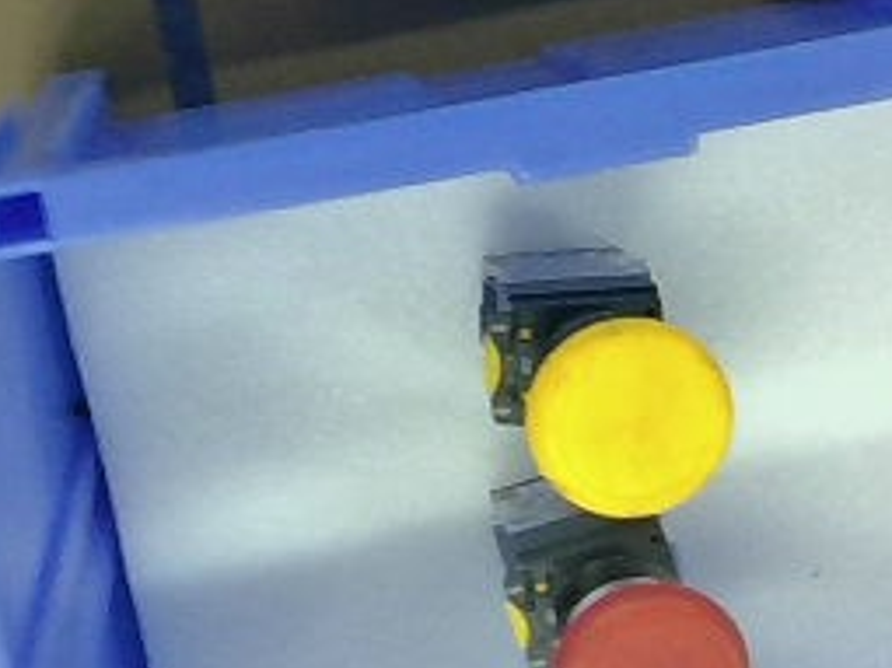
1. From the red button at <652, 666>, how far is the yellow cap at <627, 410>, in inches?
2.0in.
